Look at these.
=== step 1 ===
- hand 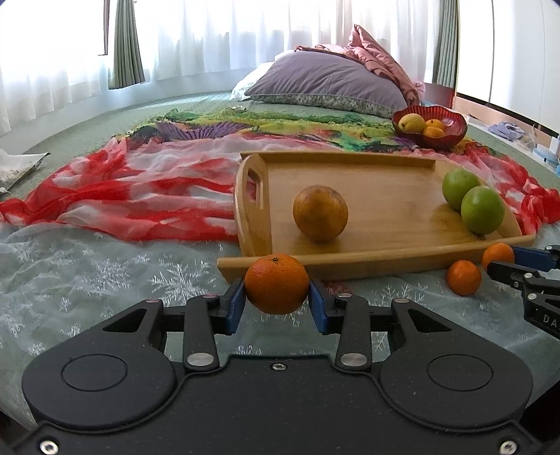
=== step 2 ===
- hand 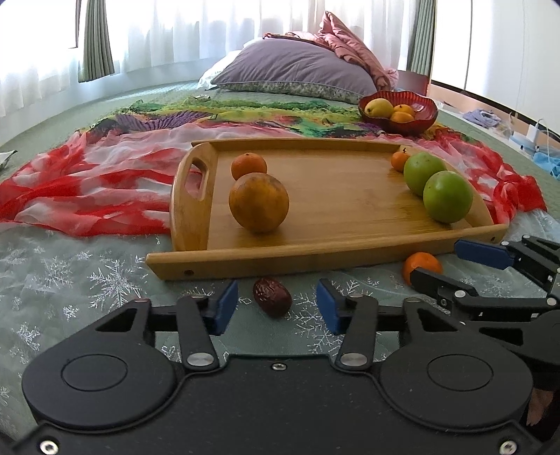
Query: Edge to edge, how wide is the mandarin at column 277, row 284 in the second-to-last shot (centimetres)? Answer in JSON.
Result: {"answer_cm": 3.4}
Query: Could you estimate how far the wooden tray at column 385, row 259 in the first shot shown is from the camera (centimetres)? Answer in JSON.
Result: {"answer_cm": 20.0}
